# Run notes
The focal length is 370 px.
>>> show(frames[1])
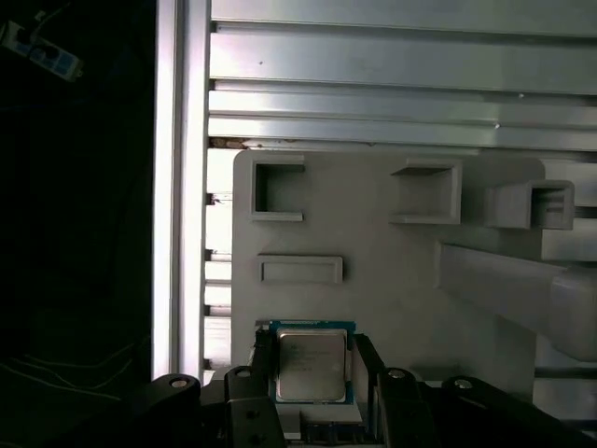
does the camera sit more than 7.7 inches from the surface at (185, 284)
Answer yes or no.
yes
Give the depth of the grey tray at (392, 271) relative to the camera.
roughly 10.1 inches
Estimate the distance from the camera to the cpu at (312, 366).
roughly 6.2 inches
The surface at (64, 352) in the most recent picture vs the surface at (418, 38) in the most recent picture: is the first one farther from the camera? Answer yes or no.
yes
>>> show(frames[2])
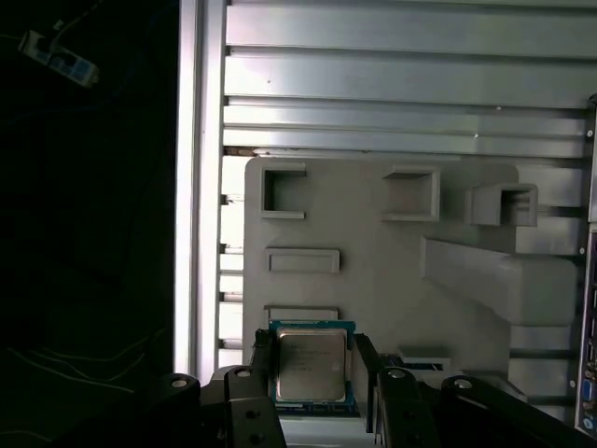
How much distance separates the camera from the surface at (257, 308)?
roughly 11.7 inches
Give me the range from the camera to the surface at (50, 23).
roughly 43.4 inches
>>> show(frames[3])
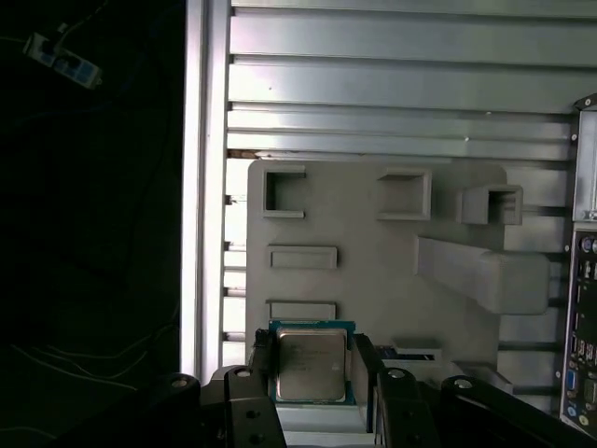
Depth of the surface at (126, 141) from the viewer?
roughly 44.9 inches
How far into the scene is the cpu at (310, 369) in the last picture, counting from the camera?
roughly 6.2 inches
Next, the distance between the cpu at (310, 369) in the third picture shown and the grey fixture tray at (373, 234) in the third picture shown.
roughly 6.8 inches
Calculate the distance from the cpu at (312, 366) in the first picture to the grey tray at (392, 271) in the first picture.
roughly 4.7 inches
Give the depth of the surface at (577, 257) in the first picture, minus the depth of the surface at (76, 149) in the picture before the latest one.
-33.8 inches
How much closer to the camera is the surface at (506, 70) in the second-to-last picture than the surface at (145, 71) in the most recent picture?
33.0 inches
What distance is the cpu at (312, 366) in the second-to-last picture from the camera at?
roughly 6.2 inches
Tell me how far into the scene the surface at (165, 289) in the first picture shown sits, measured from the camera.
roughly 10.3 inches
